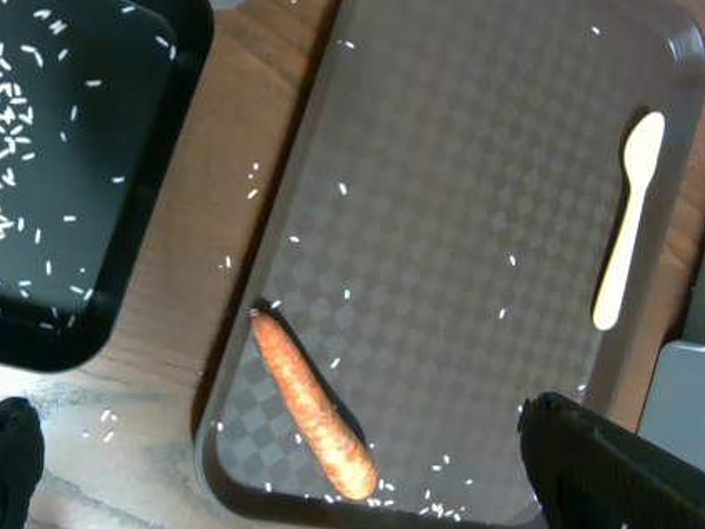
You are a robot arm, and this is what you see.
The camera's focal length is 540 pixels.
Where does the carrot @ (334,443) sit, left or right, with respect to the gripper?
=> For the carrot @ (334,443), it's right.
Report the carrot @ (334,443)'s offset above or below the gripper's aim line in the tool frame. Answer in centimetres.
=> Move the gripper 16.4 centimetres down.
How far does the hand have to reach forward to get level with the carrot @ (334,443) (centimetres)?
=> 14.7 centimetres from the fingertips.
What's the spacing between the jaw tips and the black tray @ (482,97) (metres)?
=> Roughly 0.308 metres.
